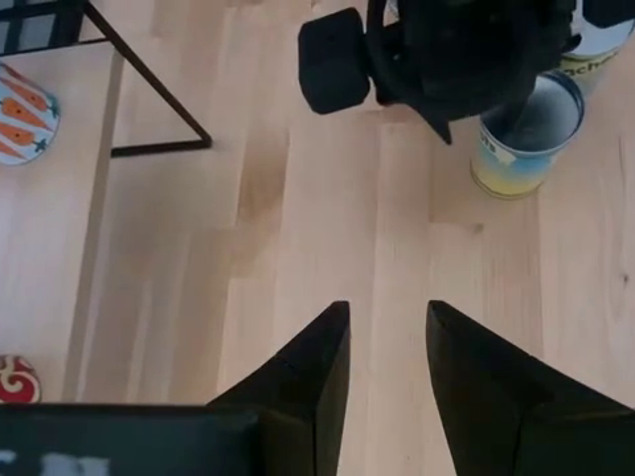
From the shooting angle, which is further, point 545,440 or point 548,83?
point 548,83

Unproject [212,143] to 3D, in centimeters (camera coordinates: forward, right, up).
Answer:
(46.2, -11.0, 10.0)

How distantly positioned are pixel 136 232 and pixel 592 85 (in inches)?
17.52

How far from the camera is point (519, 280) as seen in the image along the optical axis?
34.9 centimetres

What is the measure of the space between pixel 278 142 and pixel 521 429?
410 millimetres

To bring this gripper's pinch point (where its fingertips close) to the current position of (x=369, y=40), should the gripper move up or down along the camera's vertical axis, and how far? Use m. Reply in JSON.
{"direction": "up", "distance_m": 0.130}

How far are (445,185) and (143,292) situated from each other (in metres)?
0.313

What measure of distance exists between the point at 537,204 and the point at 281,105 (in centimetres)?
27.0

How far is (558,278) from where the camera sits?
0.342 metres

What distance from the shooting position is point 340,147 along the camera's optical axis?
421 mm

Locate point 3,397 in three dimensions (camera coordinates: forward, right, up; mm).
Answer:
(252, -178, -91)

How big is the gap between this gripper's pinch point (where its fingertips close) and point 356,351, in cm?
27.5

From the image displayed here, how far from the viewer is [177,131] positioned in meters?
0.477

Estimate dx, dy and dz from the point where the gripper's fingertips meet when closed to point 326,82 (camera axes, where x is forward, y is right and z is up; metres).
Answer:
(0.133, -0.012, 0.107)

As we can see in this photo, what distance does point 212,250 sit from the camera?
432mm

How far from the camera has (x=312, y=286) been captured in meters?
0.396

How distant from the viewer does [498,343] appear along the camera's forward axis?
0.078 metres

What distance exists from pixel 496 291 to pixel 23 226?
0.363 m

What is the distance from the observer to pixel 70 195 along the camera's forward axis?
30.6 centimetres

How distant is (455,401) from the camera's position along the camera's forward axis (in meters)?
0.081

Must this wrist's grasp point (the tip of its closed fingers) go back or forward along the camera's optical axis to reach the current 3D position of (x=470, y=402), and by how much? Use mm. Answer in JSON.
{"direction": "back", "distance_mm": 34}

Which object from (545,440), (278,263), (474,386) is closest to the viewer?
(545,440)

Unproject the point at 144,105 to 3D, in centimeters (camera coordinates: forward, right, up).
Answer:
(49.8, -19.4, 15.0)

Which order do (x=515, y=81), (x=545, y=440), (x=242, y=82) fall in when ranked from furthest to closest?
(x=242, y=82) > (x=515, y=81) > (x=545, y=440)

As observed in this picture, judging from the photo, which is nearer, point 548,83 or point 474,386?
point 474,386

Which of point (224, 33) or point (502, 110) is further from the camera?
point (224, 33)

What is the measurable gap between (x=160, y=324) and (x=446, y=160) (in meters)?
0.316
